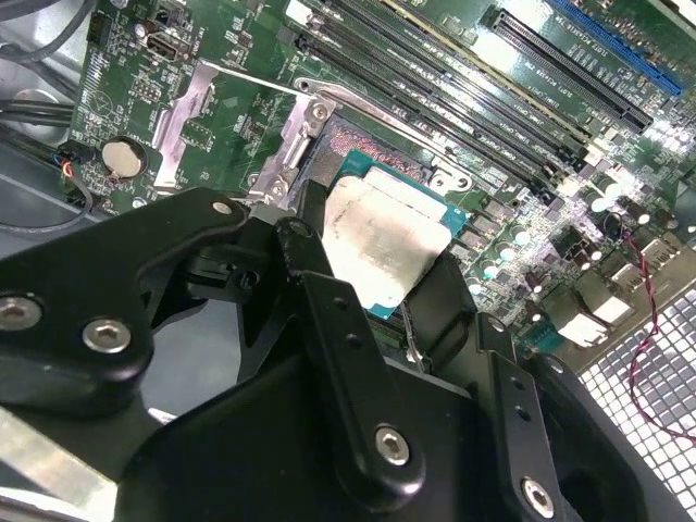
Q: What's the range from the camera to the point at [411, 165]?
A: About 0.221 metres.
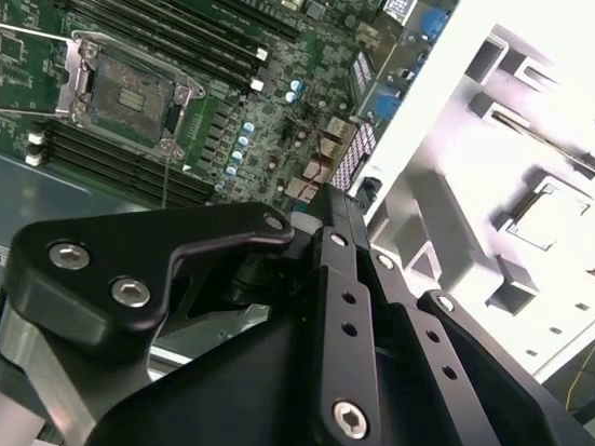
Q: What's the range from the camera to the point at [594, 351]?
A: About 1.575 metres.
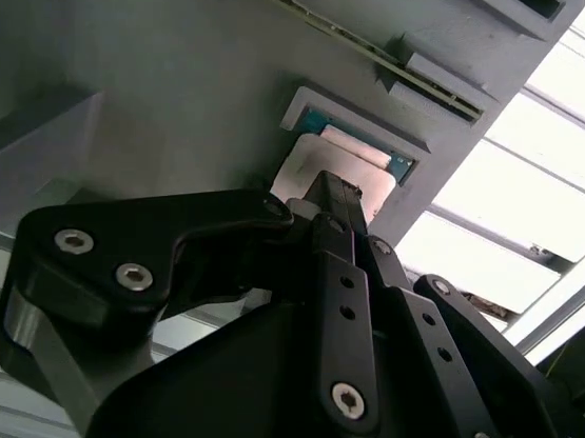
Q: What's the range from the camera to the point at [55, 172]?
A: About 0.160 metres.
